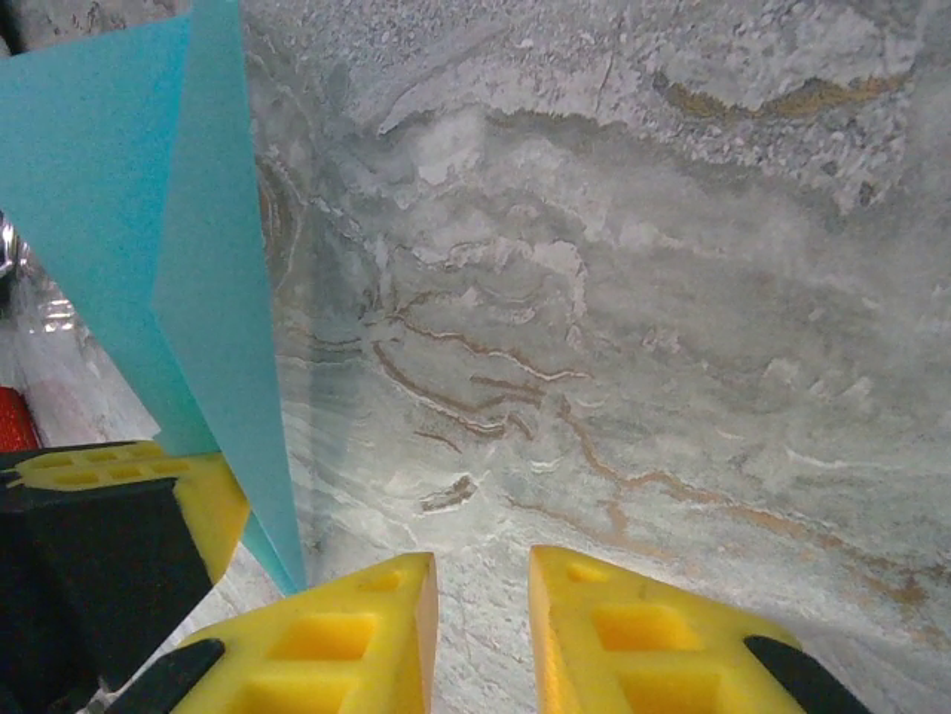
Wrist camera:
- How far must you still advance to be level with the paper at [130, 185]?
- ~9.5 centimetres
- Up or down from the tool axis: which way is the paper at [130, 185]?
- up
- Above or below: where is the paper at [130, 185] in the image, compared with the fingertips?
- above
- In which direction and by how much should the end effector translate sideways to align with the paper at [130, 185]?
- 9.6 centimetres left
